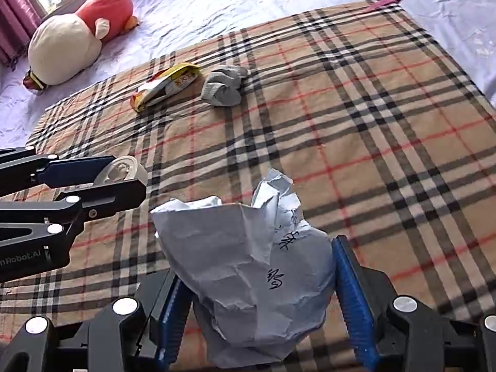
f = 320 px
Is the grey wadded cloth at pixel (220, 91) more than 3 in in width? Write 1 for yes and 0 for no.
0
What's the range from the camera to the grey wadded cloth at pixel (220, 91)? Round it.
11 in
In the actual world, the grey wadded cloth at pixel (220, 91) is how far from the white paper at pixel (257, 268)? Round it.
9 in
